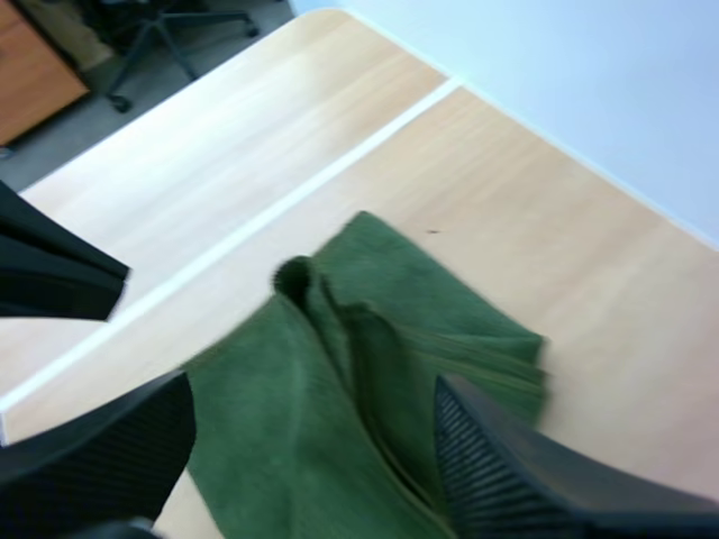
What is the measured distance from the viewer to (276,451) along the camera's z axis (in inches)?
9.66

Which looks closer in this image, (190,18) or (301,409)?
(301,409)

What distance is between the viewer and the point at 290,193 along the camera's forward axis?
1.105 ft

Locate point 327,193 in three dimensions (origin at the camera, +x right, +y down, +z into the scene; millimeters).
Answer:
(-28, -60, 326)

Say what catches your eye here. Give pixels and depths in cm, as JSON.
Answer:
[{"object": "towel", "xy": [338, 393], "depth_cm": 24.1}]

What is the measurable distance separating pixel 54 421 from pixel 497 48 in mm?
422

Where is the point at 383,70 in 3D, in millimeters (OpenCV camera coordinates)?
(16, -174, 371)

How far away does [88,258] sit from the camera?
0.482 ft

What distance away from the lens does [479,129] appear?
31.5 centimetres

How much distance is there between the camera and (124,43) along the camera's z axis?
5.546 feet

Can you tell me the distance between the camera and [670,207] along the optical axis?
252 mm

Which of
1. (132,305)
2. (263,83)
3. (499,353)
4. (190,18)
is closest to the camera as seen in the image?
(499,353)

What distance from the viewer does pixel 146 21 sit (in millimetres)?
1627

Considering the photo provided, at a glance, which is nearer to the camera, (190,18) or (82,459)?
(82,459)

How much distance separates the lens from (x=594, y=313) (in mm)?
237

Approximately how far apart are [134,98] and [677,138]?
181.0 cm

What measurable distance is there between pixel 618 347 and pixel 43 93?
1.967 metres
